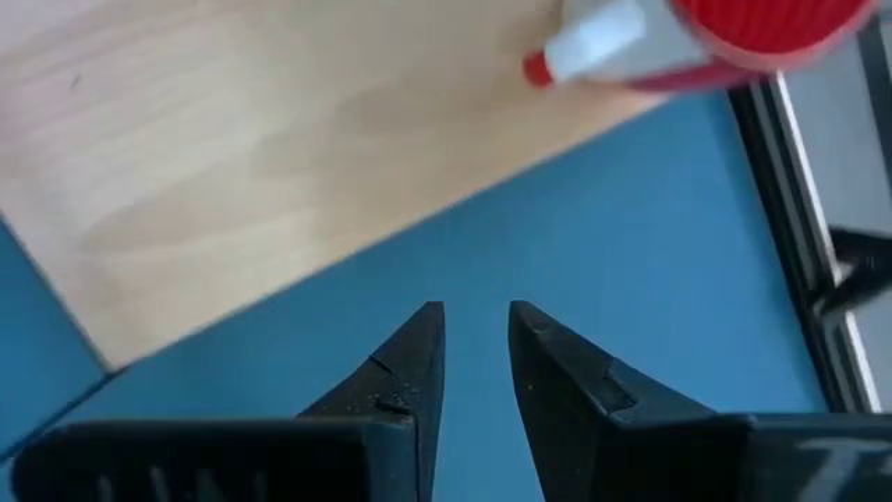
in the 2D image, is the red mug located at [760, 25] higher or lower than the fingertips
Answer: Higher.
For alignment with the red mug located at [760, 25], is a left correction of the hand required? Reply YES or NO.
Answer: NO.
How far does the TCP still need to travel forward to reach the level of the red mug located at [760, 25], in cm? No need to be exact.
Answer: 8 centimeters.
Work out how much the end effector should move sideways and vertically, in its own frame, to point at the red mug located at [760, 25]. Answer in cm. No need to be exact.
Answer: Right: 10 centimeters, up: 8 centimeters.
